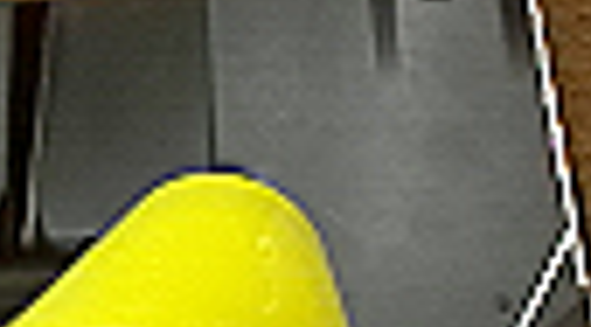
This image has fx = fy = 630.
> Camera-to-point <142, 59> range? (Unit: millimetres)
approximately 545 mm
> What distance separates point <177, 323> from the camera? (Unit: millimetres)
approximately 94 mm
> More than 200 mm between the camera and point <476, 38>?
yes
> If I'm looking through this camera, how far away is point <476, 17>? (Unit: millimetres)
approximately 425 mm
> If I'm looking through this camera, how far away is point <504, 246>? (Unit: millimetres)
approximately 401 mm
> At what distance from the camera does point <455, 198> appear? (Unit: millimetres)
approximately 414 mm
> What is the distance between the camera and point <212, 191>? (Unit: millimetres)
approximately 174 mm
> What is the true 3D distance from point <476, 38> to point <504, 246>? (Unit: millimetres)
approximately 137 mm
